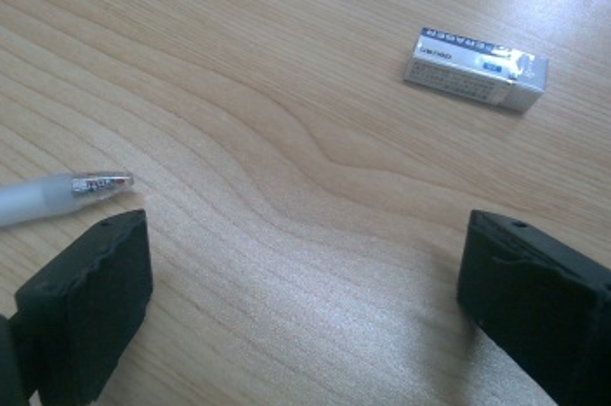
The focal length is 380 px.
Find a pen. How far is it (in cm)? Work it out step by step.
Pixel: (9, 207)
Endpoints: (13, 185), (21, 221)
Apparent size = sqrt((21 - 13)**2 + (221 - 185)**2) = 37 px
Actual size ~ 1.0 cm
Depth = focal length * actual size / apparent size = 380 * 1.0 / 37 = 10.3 cm
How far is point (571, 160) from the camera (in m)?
0.121
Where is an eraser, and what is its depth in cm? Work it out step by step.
Pixel: (476, 70)
Endpoints: (412, 54), (543, 87)
Apparent size = sqrt((543 - 412)**2 + (87 - 54)**2) = 135 px
Actual size ~ 4.3 cm
Depth = focal length * actual size / apparent size = 380 * 4.3 / 135 = 12.1 cm
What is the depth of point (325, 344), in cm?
9.5
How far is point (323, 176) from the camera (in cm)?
11.8
